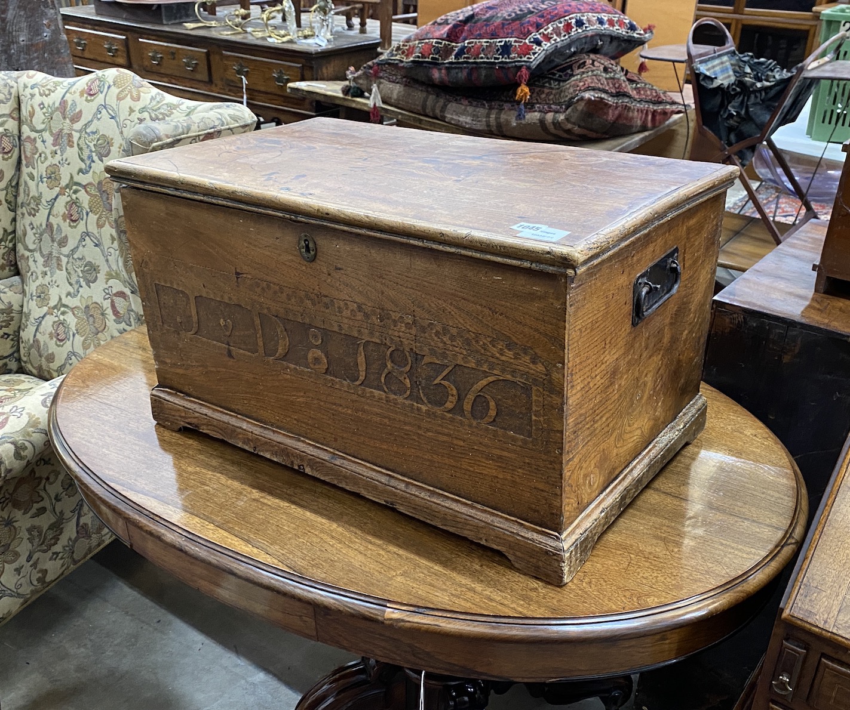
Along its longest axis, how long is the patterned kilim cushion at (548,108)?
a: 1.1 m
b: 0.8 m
b
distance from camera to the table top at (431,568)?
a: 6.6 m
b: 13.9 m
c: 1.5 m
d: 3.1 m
c
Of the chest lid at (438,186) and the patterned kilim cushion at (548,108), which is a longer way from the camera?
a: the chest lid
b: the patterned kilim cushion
b
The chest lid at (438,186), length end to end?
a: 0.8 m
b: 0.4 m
a
